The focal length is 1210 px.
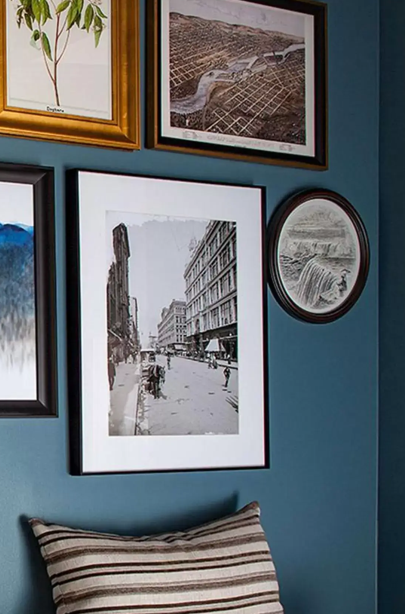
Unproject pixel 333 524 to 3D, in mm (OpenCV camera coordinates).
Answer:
(398, 662, 3658)

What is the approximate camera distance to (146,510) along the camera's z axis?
10.9 feet

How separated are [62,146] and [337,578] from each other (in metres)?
1.52

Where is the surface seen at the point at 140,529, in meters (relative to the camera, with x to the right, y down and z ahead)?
(-0.17, 0.61, 3.30)

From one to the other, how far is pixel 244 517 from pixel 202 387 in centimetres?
39

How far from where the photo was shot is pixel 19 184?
3151 mm

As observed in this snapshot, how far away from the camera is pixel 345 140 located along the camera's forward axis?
380cm

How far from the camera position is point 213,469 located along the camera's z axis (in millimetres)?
3420

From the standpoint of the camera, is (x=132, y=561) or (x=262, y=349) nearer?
(x=132, y=561)

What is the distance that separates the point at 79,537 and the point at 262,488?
2.34 feet

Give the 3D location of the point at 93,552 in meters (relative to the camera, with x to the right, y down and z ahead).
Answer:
(-0.27, 0.60, 2.96)

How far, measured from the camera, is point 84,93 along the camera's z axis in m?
3.27

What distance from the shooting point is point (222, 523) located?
10.7 feet

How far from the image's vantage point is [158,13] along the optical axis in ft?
11.3

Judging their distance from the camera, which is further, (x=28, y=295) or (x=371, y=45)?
(x=371, y=45)

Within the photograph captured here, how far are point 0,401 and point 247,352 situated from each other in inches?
30.6

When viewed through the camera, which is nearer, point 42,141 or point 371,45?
point 42,141

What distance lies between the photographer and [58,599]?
2963 mm

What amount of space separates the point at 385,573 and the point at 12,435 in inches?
51.6

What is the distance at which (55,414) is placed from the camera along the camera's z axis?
125 inches

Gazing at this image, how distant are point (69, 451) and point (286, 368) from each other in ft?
2.46
